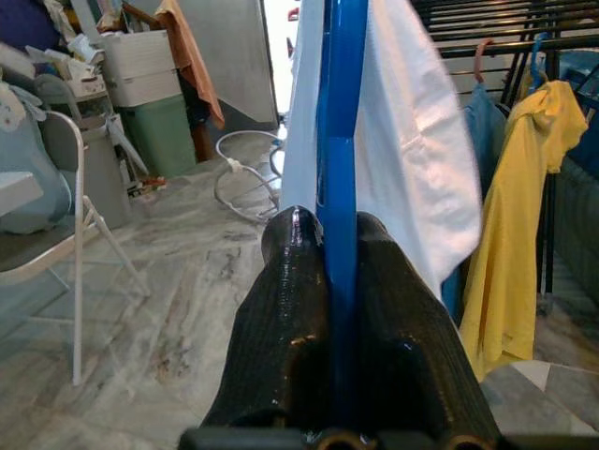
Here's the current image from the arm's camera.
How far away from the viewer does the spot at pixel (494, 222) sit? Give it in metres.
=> 0.635
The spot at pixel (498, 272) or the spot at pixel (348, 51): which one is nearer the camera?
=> spot at pixel (348, 51)
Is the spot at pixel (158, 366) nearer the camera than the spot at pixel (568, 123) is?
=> No
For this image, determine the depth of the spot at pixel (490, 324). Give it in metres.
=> 0.689
